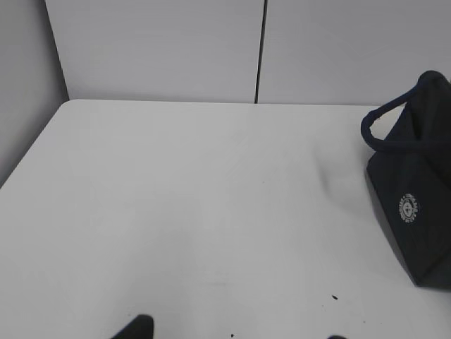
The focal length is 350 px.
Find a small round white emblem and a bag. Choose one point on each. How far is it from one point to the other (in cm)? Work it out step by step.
Small round white emblem: pixel (409, 209), depth ≈ 39.7 cm
Bag: pixel (416, 191), depth ≈ 38.4 cm
Gap across the image ≈ 2.1 cm
Depth gap = 39.7 - 38.4 = 1.3 cm
Straight-line distance = sqrt(gap across the image^2 + depth gap^2) = sqrt(2.1^2 + 1.3^2) = 2.5 cm
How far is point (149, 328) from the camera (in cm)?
12.7
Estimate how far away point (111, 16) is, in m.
0.62
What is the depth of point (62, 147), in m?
0.59
